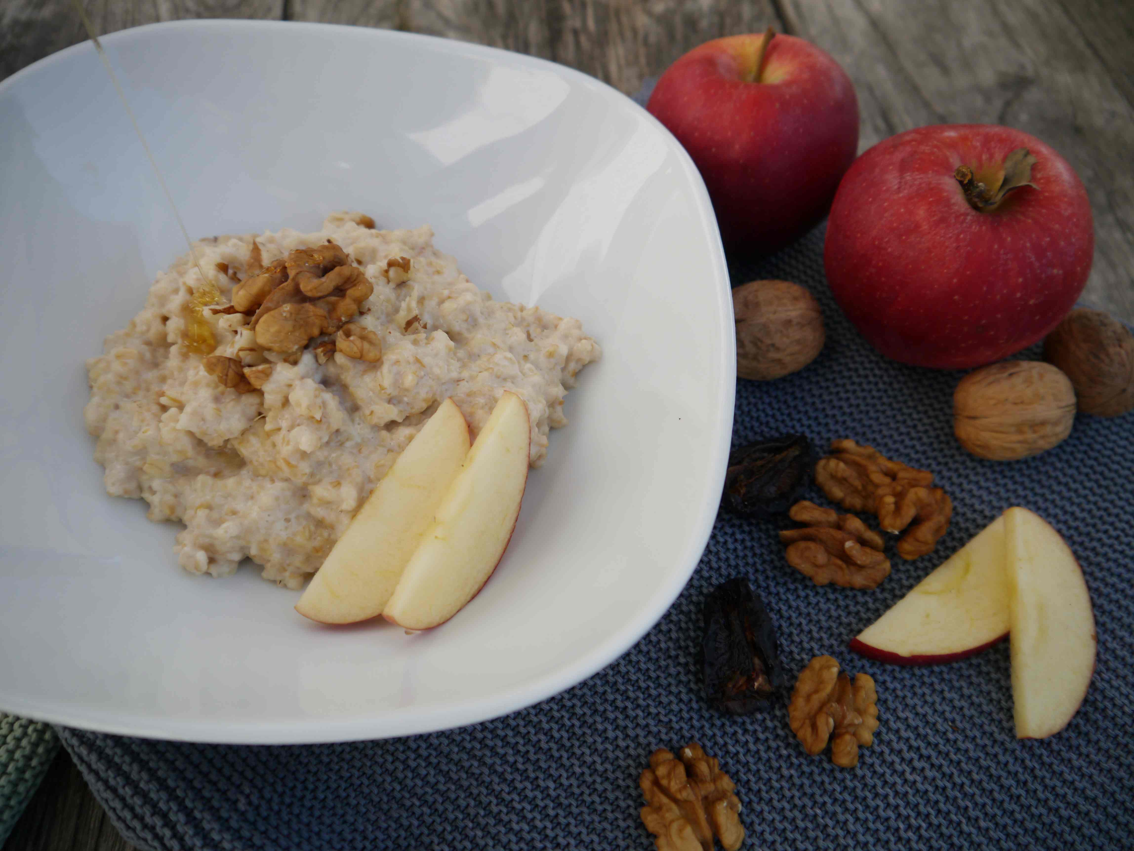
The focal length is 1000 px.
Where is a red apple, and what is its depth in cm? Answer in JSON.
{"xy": [957, 245], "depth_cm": 28.2}
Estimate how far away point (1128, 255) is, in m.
0.371
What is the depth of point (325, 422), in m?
0.243
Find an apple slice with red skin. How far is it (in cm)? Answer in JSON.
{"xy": [468, 522], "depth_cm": 23.0}
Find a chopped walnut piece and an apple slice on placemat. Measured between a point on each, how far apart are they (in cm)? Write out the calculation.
Chopped walnut piece: pixel (303, 297), depth ≈ 25.0 cm
Apple slice on placemat: pixel (1047, 626), depth ≈ 27.1 cm
Gap across the image ≈ 21.4 cm
Depth gap = 27.1 − 25.0 = 2.1 cm
Straight-line distance = √(gap across the image² + depth gap²) = √(21.4² + 2.1²) = 21.5 cm
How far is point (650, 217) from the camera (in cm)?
28.4
